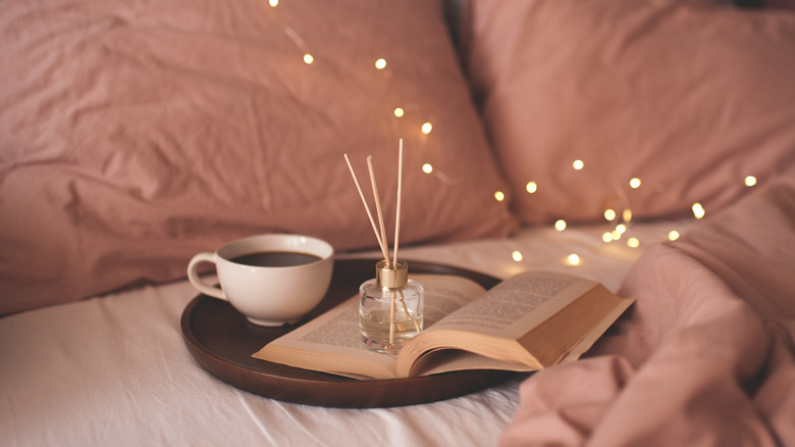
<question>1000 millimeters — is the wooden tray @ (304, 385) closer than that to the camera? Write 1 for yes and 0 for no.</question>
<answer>1</answer>
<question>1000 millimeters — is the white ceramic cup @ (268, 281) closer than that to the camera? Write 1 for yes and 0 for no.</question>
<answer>1</answer>
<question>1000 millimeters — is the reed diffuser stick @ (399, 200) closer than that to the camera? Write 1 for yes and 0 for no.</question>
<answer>1</answer>
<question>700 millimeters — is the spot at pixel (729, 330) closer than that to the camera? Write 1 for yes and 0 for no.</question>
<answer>1</answer>
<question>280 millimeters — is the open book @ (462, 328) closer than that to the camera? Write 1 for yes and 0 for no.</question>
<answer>0</answer>
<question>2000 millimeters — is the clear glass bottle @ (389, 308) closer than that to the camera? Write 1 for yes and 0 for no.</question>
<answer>1</answer>
